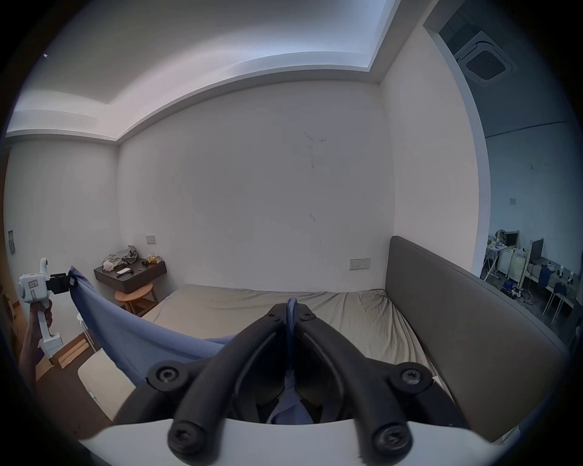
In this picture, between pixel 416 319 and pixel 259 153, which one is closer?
pixel 416 319

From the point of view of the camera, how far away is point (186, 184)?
1399mm

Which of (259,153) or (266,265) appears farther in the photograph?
(266,265)

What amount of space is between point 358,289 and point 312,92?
174.1cm

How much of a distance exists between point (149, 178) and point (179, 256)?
3.148 ft

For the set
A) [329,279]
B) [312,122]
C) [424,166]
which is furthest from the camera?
[329,279]

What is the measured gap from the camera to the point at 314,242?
1364 mm

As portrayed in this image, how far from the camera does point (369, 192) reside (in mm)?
1234

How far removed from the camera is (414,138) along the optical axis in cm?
81.2

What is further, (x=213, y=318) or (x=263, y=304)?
(x=263, y=304)

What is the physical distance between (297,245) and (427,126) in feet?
4.085

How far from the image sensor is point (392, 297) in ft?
3.768

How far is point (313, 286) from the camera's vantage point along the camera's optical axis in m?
1.437

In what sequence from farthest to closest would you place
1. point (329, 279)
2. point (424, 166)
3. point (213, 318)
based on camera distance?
1. point (329, 279)
2. point (213, 318)
3. point (424, 166)

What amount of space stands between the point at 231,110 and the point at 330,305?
1.840m

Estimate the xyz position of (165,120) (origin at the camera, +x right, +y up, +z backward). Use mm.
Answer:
(-1401, 1252, -1296)

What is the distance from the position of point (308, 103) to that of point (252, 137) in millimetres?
544

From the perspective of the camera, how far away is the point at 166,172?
140.2cm

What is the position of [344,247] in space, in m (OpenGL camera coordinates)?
(0.424, -0.110, -1.341)

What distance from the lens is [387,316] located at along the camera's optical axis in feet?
3.283

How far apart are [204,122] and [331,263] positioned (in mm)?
1731

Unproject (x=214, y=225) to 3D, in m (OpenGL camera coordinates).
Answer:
(-0.683, 0.067, -1.436)

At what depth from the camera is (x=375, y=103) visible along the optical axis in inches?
42.18
